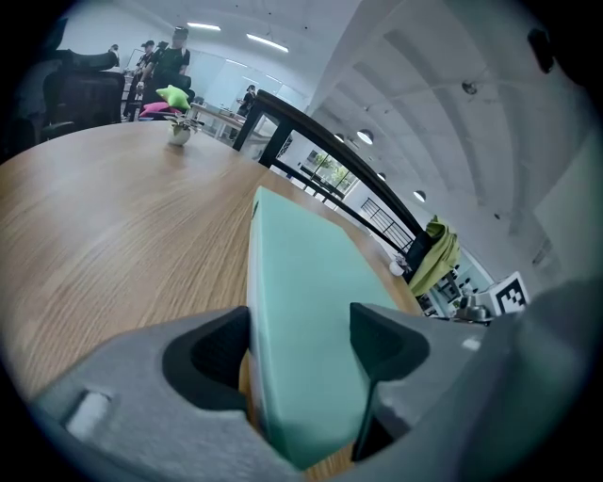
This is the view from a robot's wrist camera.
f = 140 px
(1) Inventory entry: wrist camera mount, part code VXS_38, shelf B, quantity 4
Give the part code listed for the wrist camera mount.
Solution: The part code is VXS_38.
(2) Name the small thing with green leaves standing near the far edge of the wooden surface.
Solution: A potted plant
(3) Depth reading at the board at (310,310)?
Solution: About 9.0 cm
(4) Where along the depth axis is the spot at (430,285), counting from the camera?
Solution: About 77.5 cm
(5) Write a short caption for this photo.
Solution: A gripper reaches around a flat, pale object on a wooden table in a bright, open workspace.
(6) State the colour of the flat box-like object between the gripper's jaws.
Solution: Mint green
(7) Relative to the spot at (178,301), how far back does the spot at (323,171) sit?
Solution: About 690.8 cm
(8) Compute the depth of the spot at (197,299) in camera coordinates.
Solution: About 10.3 cm
